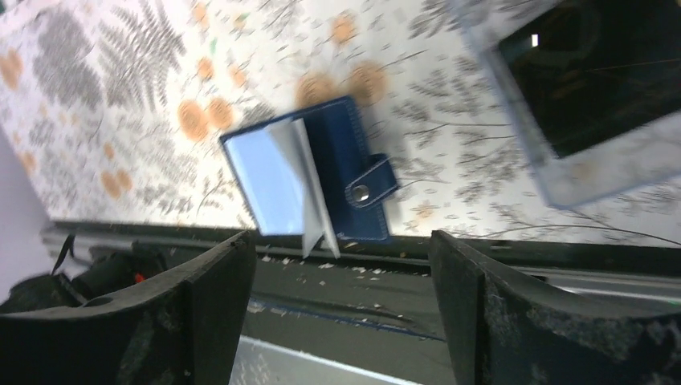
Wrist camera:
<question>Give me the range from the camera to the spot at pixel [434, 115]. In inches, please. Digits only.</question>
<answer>8.7</answer>
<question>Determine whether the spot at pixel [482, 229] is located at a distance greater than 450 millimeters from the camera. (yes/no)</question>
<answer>no</answer>
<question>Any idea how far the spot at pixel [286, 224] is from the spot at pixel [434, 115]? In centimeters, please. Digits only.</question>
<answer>15.9</answer>
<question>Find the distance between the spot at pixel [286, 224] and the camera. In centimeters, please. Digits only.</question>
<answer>30.8</answer>
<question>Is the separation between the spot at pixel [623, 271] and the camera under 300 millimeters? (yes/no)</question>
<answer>yes</answer>
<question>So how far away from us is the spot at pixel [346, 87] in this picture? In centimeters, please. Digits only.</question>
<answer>24.2</answer>
